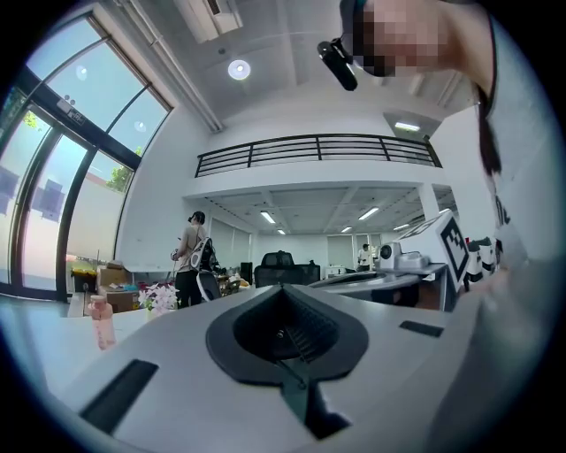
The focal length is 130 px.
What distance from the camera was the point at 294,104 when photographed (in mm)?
2679

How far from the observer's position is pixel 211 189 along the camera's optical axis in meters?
2.430

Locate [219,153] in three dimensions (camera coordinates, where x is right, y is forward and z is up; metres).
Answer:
(-1.500, 2.894, 1.676)

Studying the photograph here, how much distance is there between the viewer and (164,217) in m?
2.153

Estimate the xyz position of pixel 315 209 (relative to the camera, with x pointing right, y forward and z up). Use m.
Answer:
(1.012, 3.891, 0.381)

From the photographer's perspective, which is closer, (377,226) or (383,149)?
(383,149)

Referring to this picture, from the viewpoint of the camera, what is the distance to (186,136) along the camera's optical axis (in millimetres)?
2467

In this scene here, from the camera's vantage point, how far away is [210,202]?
136.45 inches

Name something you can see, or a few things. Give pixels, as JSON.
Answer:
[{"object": "pink bottle", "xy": [103, 323]}, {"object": "person", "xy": [191, 257]}]

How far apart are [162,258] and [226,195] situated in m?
1.982

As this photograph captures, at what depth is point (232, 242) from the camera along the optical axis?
186.62 inches

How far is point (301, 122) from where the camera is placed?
8.880ft

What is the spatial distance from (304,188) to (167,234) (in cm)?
298.8

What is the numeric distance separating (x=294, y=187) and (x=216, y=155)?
7.290ft

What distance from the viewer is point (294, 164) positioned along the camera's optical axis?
7.229 ft

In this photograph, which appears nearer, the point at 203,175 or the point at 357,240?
the point at 203,175

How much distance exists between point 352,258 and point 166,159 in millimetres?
6851

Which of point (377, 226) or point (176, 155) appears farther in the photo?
point (377, 226)
